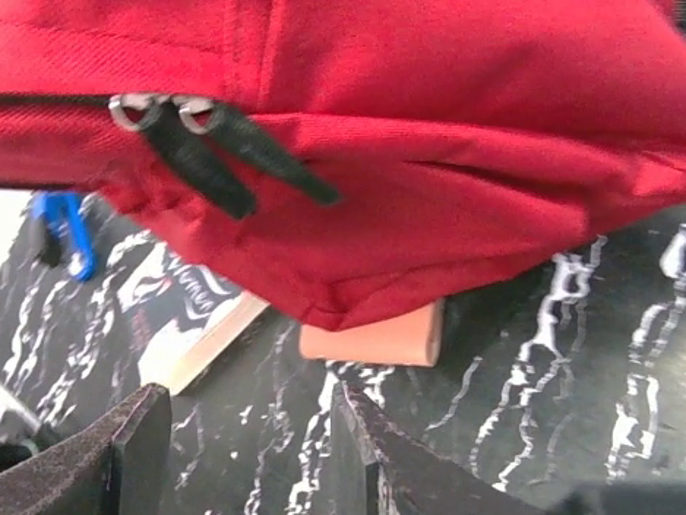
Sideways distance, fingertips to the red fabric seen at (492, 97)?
Right by 7.3 cm
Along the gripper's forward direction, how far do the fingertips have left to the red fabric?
9.2 cm
